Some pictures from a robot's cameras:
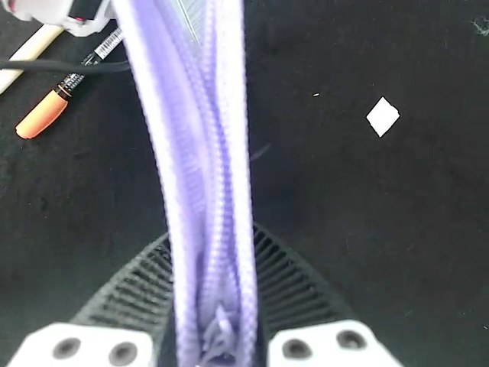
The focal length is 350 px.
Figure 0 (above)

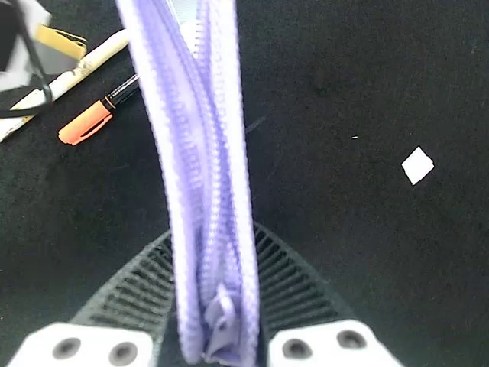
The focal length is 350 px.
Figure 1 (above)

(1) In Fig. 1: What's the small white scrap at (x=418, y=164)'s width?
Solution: 24 mm
